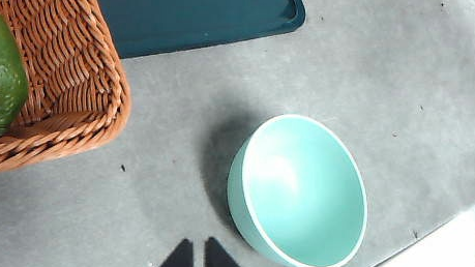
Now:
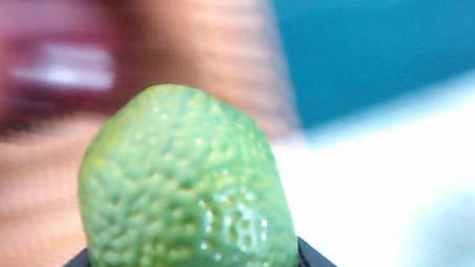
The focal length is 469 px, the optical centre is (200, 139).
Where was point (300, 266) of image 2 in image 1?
on the gripper
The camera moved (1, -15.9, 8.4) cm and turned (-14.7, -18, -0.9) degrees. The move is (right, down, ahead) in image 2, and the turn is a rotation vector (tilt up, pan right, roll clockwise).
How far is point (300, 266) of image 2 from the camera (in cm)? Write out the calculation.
Same point in image 1: it moves with the camera, so can't triangulate
Estimated depth: about 10.5 cm
